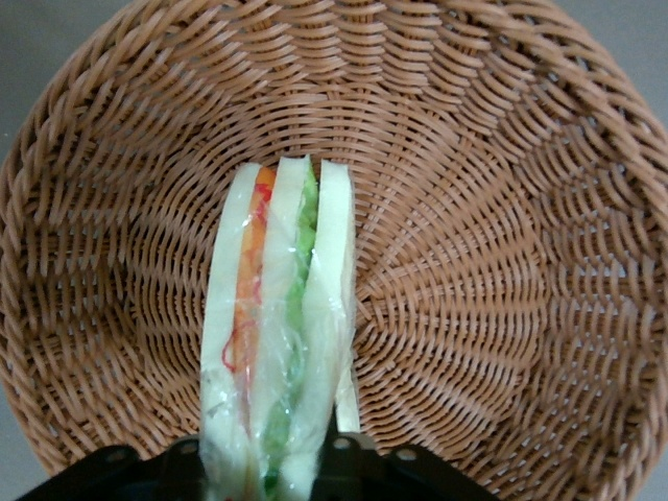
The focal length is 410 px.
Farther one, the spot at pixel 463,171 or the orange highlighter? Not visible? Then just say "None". None
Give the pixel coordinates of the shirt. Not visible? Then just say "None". None
